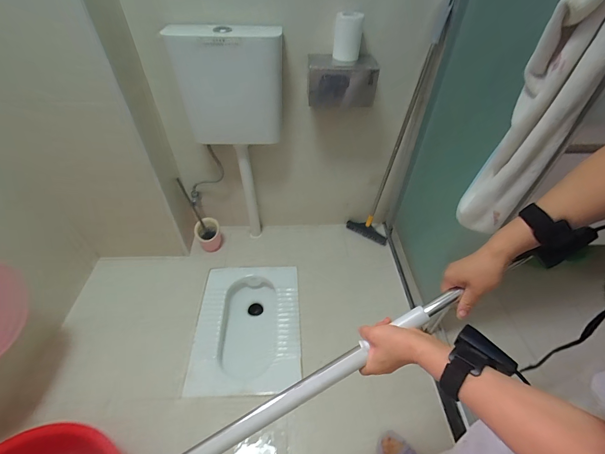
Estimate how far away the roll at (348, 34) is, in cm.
91.4
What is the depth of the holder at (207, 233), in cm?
141.8
